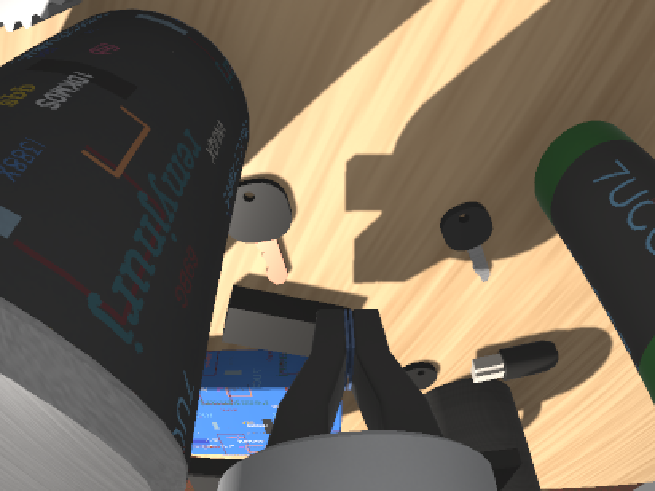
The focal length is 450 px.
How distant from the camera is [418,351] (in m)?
0.210

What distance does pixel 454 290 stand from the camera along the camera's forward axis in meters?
0.185

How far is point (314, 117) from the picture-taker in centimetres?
13.5

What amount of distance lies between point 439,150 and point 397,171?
0.051ft

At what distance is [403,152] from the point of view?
0.472ft

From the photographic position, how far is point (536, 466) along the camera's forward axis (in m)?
0.325

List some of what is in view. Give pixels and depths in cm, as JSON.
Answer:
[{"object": "plug", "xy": [515, 362], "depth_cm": 20.2}, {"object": "can", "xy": [40, 273], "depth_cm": 3.9}, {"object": "key", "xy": [263, 222], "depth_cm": 15.5}, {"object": "block", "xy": [271, 321], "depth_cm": 17.3}]

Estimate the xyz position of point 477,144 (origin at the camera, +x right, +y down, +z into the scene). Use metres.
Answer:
(0.050, -0.034, 0.143)

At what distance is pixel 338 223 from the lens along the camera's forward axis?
0.161m

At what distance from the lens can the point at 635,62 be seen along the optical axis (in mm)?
122

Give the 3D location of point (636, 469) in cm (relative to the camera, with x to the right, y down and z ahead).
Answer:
(35.2, 24.6, 38.5)

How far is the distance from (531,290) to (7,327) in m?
0.196

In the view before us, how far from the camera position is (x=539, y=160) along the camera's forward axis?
0.147 metres

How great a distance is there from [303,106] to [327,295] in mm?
81

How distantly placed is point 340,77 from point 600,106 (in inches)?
3.56
